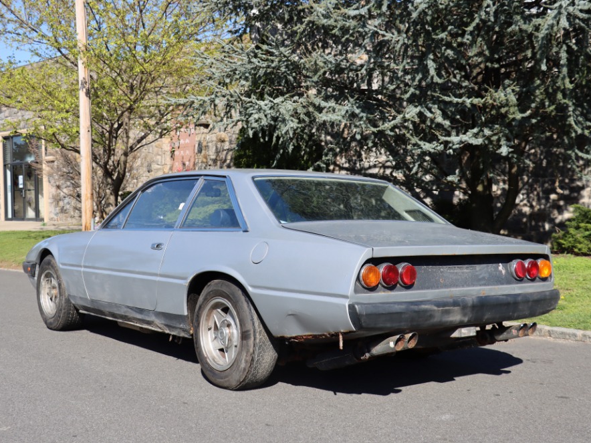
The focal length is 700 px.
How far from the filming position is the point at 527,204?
14199 millimetres

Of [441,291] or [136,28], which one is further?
[136,28]

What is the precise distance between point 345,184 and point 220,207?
1060 millimetres

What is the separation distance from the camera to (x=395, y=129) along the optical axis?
11959 millimetres

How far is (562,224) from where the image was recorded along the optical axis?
45.7 feet

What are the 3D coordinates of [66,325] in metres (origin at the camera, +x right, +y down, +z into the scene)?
(-2.31, 1.05, 7.08)

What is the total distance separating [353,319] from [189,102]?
392 inches

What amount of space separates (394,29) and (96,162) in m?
8.57

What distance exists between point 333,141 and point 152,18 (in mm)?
4726

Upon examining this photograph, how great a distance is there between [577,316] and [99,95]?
1054 centimetres

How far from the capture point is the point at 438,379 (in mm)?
5370

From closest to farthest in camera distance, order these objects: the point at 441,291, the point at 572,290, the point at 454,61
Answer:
the point at 441,291 < the point at 572,290 < the point at 454,61

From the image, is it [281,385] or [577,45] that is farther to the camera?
[577,45]

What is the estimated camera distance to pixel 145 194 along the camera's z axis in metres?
6.34

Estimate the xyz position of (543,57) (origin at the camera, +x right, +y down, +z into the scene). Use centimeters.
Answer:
(350, -231, 997)

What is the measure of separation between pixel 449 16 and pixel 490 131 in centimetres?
186

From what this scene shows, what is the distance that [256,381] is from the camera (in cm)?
481

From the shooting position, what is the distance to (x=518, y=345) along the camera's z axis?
677cm

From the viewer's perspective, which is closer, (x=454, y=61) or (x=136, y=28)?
(x=454, y=61)

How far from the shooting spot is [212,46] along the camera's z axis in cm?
1494

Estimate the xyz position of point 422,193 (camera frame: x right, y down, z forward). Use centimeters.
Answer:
(263, -58, 1460)

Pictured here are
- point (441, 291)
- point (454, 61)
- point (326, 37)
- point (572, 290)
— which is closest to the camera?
point (441, 291)

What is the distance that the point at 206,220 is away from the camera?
17.6 ft
